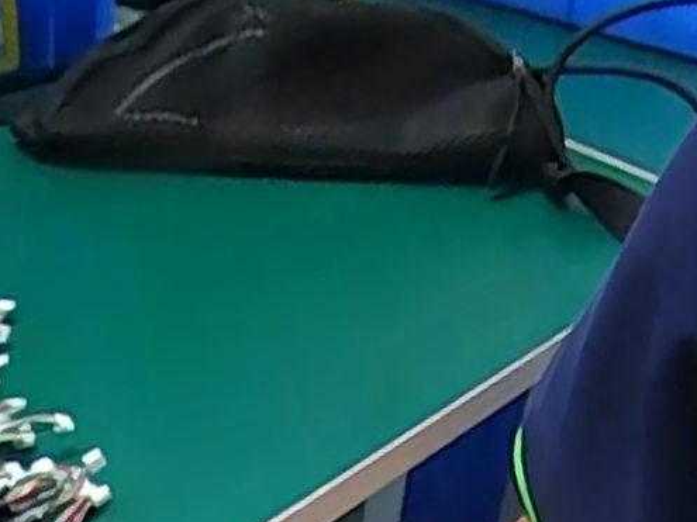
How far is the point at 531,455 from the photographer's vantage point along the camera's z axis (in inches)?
15.16

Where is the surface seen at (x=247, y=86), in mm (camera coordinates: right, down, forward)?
(-54, -93, 591)

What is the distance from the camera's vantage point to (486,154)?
1.973 ft

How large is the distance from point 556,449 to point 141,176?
0.31 meters

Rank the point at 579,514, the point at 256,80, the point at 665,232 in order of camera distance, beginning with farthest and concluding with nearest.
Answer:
the point at 256,80 > the point at 579,514 > the point at 665,232

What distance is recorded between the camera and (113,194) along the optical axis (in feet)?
1.93

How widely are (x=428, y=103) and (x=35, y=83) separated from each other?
0.24 m

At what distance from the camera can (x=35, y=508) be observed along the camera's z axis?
363 mm

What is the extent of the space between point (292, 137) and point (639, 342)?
0.33 meters

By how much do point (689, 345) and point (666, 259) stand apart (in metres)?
0.03

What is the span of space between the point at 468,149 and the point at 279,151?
10.2cm

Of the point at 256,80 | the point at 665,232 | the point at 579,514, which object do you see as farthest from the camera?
the point at 256,80

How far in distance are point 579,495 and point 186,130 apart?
342 mm

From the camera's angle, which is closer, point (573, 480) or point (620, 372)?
point (620, 372)

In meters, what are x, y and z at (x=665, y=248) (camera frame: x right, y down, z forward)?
(0.084, -0.003, 0.293)

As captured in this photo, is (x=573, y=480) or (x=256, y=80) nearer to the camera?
(x=573, y=480)

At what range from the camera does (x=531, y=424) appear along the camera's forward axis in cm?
37.9

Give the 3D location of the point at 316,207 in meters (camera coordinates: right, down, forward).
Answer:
(-0.017, -0.029, 0.590)

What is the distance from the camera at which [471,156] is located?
59.9 centimetres

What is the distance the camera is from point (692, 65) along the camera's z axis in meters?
0.60

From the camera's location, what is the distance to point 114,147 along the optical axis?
1.946 ft

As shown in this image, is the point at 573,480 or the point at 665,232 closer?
the point at 665,232

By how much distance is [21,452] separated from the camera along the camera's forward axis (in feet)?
1.28
